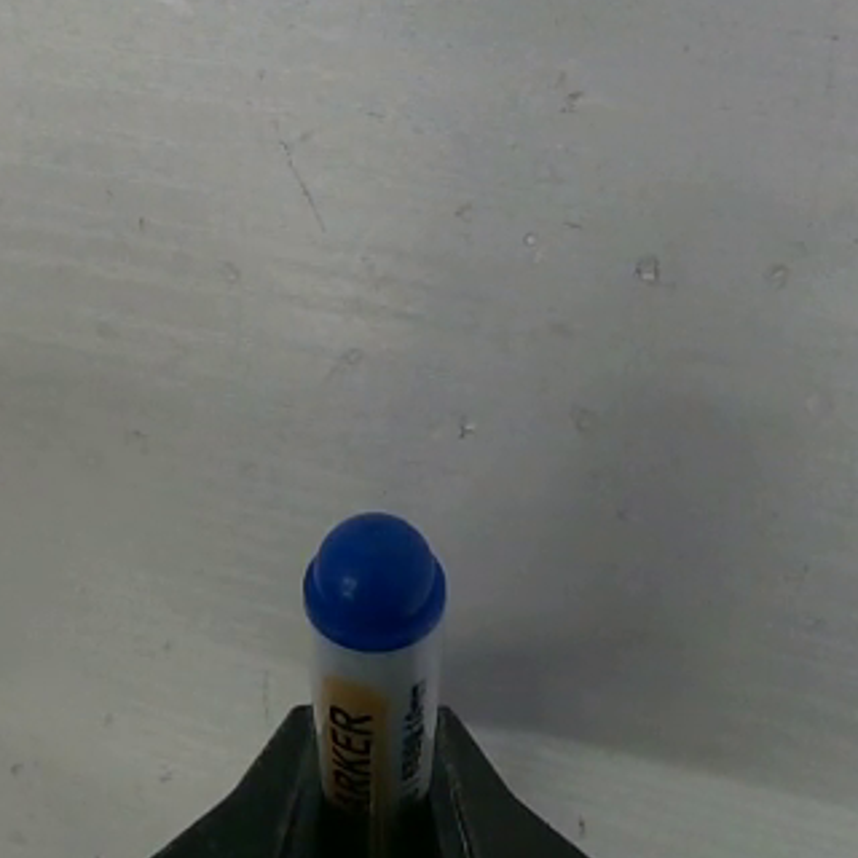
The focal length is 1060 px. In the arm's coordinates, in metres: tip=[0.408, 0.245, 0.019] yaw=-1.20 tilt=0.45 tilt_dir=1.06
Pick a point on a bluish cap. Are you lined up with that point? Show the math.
Bluish cap: at (374, 575)
Spot straight below the gripper: (383, 650)
Gap right in the picture ≈ 0.014 m
Gap up in the picture ≈ 0.045 m
Picture right, in the arm's axes = (cos(yaw), sin(yaw)) = (cos(-1.20), sin(-1.20)) = (0.362, -0.932)
Picture up, in the arm's axes = (-sin(yaw), cos(yaw)) = (0.932, 0.362)
Move = gap right × picture right + gap up × picture up = 0.014 × (0.362, -0.932) + 0.045 × (0.932, 0.362) = (0.047, 0.003) m
Goal = tip + move = (0.408, 0.245) + (0.047, 0.003) = (0.455, 0.248) m
Length of the move = √(0.047² + 0.003²) = 0.047 m
Lined up (within 0.02 m)? 0.047 ≥ 0.02, so no
